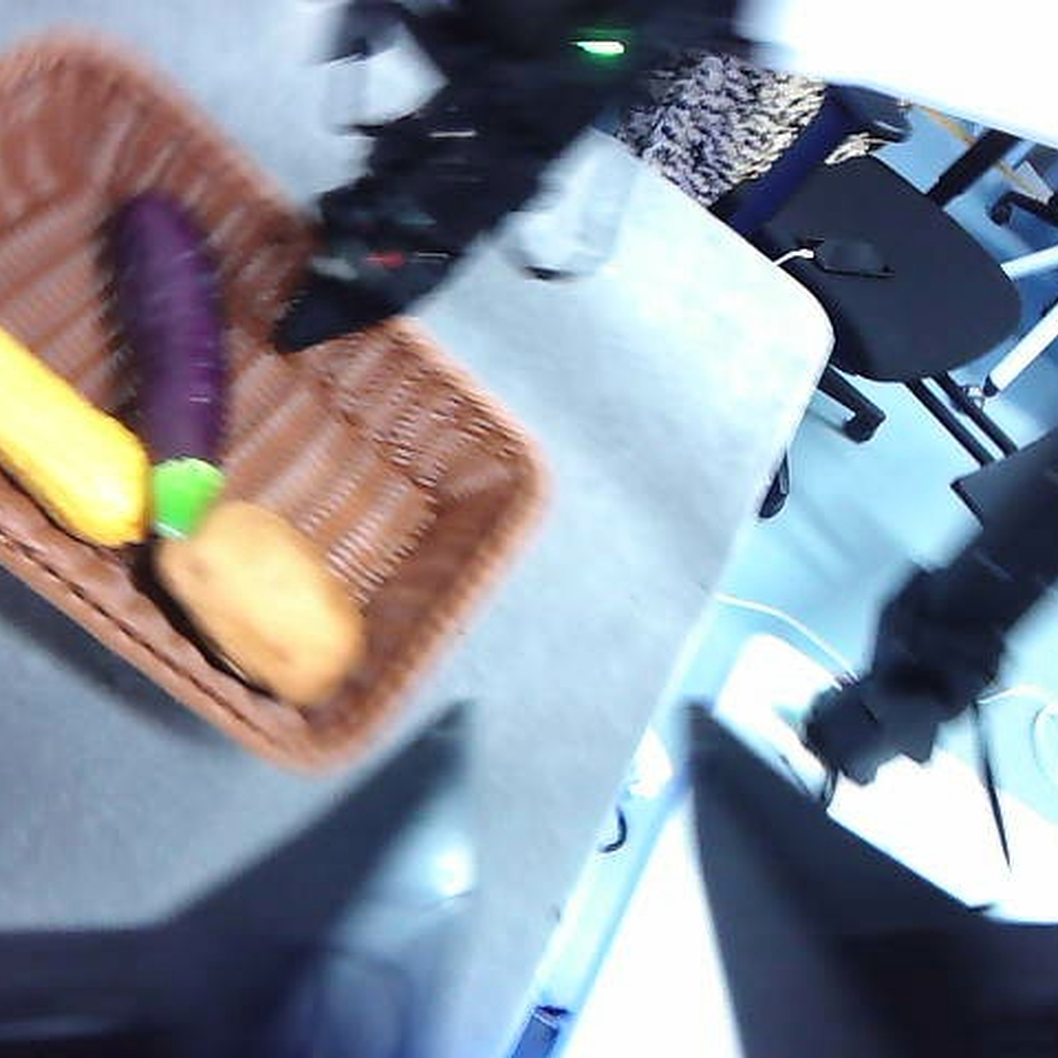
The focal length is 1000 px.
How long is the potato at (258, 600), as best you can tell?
0.101 m

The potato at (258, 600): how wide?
0.066 m

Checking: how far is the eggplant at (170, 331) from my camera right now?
0.477 m

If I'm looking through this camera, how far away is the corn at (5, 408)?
0.431 m

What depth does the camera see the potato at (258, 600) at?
0.455 m

